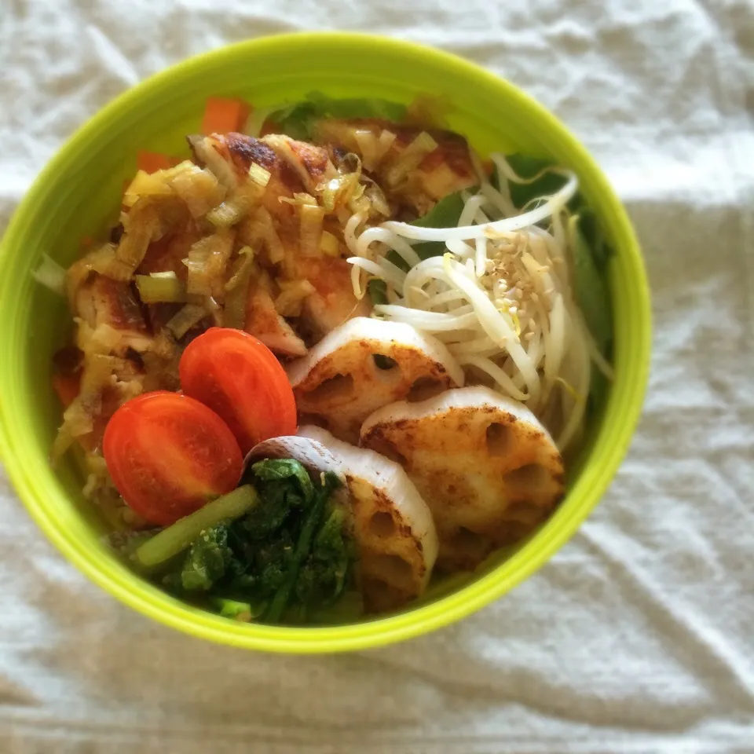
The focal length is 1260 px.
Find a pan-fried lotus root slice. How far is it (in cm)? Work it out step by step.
Position in the image: (473, 468)
Edge pixels: (393, 404), (539, 523)
Apparent size = sqrt((539 - 393)^2 + (523 - 404)^2) = 188 px
True size: about 4.3 cm
Depth = focal length * true size / apparent size = 1260 * 4.3 / 188 = 28.8 cm
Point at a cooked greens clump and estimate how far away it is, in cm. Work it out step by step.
Position in the image: (271, 550)
Edge pixels: (188, 598), (342, 507)
Apparent size = sqrt((342 - 188)^2 + (598 - 507)^2) = 179 px
True size: about 3.9 cm
Depth = focal length * true size / apparent size = 1260 * 3.9 / 179 = 27.5 cm
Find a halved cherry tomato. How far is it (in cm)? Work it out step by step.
Position in the image: (170, 455)
Edge pixels: (105, 428), (237, 483)
Apparent size = sqrt((237 - 105)^2 + (483 - 428)^2) = 143 px
True size: about 3.2 cm
Depth = focal length * true size / apparent size = 1260 * 3.2 / 143 = 28.2 cm
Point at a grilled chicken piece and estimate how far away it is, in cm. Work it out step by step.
Position in the image: (284, 217)
Edge pixels: (239, 133), (342, 322)
Apparent size = sqrt((342 - 239)^2 + (322 - 133)^2) = 215 px
True size: about 5.1 cm
Depth = focal length * true size / apparent size = 1260 * 5.1 / 215 = 29.9 cm
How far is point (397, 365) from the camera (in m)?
0.287
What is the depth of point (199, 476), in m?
0.278
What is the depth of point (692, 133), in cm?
35.0
